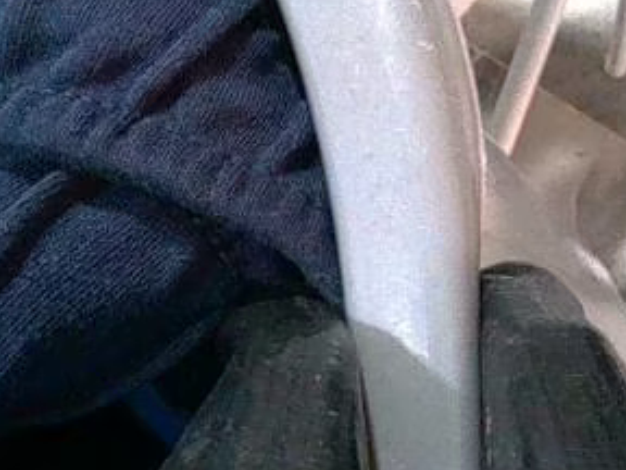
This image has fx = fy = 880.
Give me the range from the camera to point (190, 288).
91 mm
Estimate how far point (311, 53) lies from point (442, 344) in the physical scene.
31 mm
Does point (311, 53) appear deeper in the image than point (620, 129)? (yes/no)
no
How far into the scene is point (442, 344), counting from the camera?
80 mm
